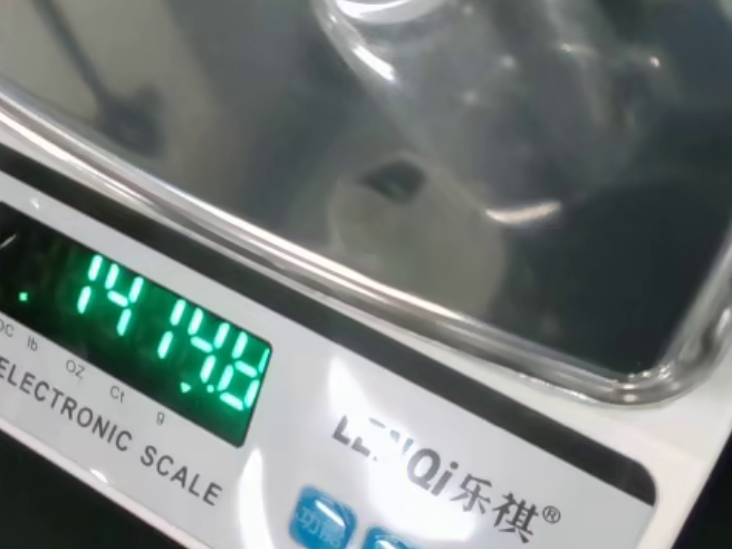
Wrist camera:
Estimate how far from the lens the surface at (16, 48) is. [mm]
It's roughly 191 millimetres from the lens.
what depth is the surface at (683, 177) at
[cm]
The depth is 15.5 centimetres.
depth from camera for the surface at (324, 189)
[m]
Its depth is about 0.168 metres.
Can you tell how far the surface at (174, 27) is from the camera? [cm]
18.6 centimetres, roughly.
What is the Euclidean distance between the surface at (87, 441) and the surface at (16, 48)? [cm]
approx 8.7 centimetres
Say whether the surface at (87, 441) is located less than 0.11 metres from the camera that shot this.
no
